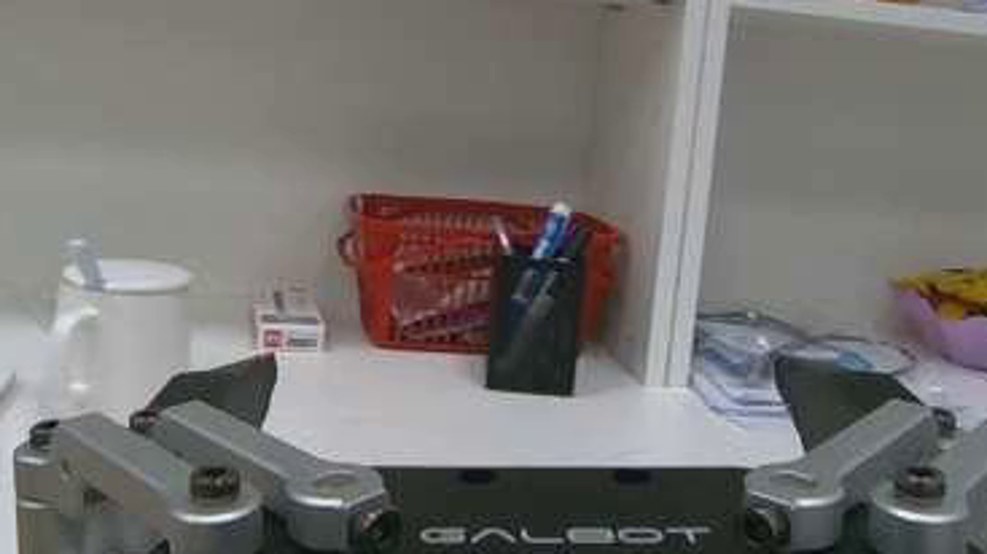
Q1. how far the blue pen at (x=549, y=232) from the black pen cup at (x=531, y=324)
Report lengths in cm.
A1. ~8.6 centimetres

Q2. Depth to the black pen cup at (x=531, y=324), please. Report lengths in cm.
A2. ~84.4 centimetres

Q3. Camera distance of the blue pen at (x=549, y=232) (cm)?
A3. ~89.2 centimetres

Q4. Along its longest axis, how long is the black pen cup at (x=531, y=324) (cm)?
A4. ~10.6 centimetres

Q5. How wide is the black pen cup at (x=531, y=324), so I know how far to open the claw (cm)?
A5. ~6.9 centimetres

